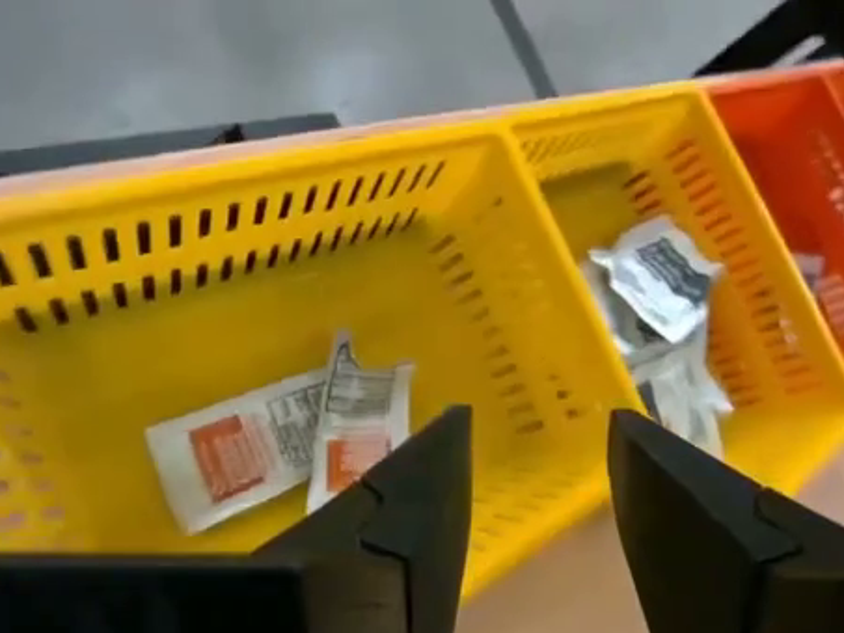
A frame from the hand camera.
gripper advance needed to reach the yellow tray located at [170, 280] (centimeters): 6.3
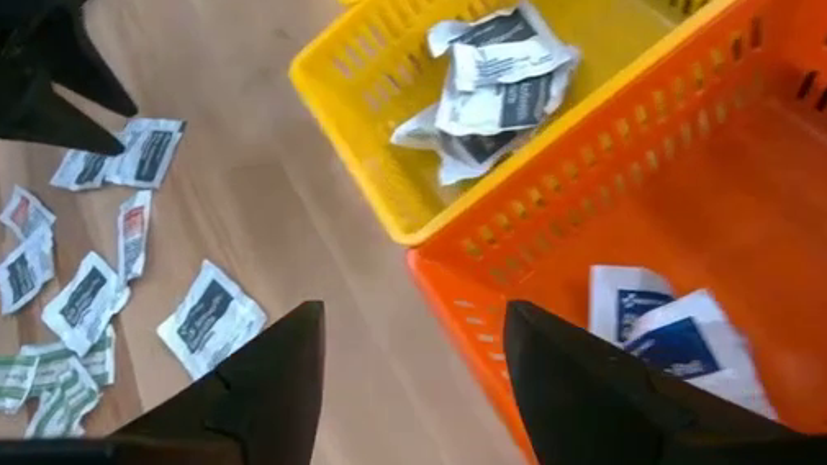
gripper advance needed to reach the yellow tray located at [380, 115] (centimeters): 17.0
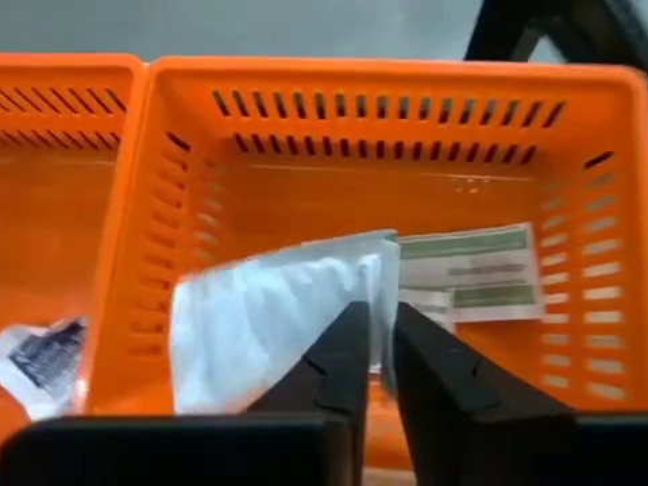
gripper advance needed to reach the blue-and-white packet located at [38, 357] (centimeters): 5.2
